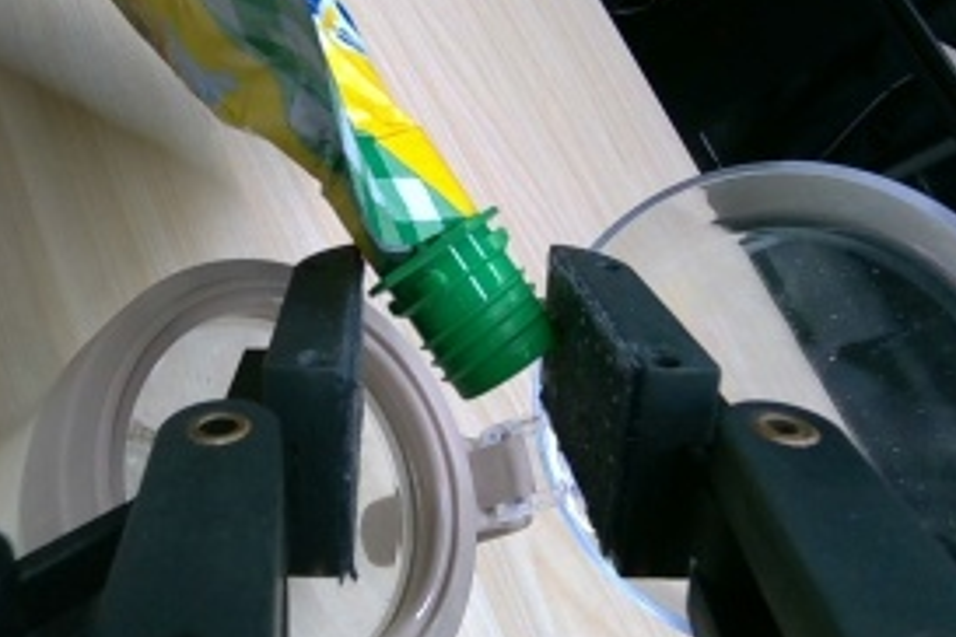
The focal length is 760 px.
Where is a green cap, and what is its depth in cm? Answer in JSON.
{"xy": [456, 288], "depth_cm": 10.5}
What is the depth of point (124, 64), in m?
0.27
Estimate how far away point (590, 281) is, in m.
0.09
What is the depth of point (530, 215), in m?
0.39
